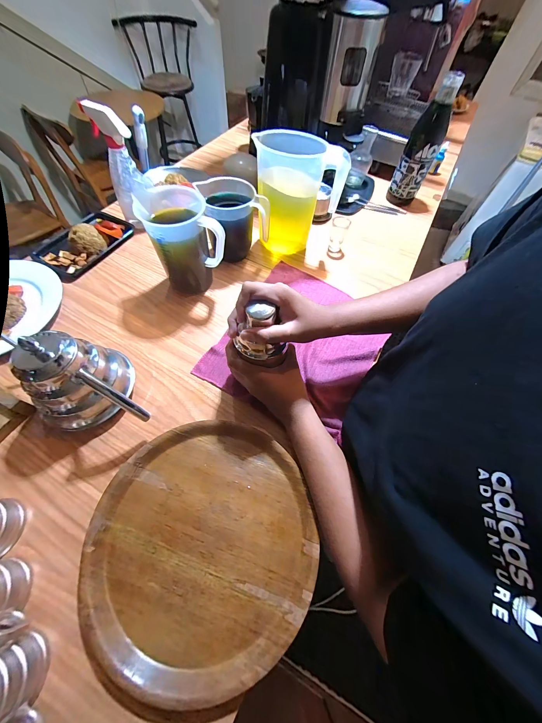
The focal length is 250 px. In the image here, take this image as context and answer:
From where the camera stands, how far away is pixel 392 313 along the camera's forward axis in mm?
358

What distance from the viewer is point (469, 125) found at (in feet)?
3.39

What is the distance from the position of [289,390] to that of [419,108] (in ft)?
3.64

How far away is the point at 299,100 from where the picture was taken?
2.809 ft

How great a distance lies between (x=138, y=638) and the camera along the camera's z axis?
289 millimetres

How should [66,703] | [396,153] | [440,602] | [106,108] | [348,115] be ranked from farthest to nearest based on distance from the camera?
1. [396,153]
2. [348,115]
3. [106,108]
4. [66,703]
5. [440,602]

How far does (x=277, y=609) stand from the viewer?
30.7 cm

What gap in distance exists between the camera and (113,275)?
0.57 metres

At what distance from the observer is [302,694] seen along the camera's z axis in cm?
83.6

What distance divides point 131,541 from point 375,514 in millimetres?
309

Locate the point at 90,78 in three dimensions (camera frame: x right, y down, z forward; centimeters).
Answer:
(-121.2, -190.1, 170.8)

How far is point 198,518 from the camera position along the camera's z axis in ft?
1.14

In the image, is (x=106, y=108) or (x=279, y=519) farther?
(x=106, y=108)

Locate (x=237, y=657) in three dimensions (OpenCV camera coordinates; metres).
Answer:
(-0.038, 0.333, 0.286)

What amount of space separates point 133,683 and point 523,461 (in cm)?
42.0

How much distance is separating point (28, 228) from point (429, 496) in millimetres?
2198

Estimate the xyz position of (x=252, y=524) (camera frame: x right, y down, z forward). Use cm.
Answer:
(-2.5, 22.3, 34.8)

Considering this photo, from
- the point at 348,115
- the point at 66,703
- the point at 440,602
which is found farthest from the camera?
the point at 348,115

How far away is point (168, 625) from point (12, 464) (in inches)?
12.26

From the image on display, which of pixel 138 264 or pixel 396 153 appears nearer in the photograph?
pixel 138 264

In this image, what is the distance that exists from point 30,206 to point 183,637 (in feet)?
7.39

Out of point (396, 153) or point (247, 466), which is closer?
point (247, 466)

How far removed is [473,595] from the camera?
14.5 centimetres
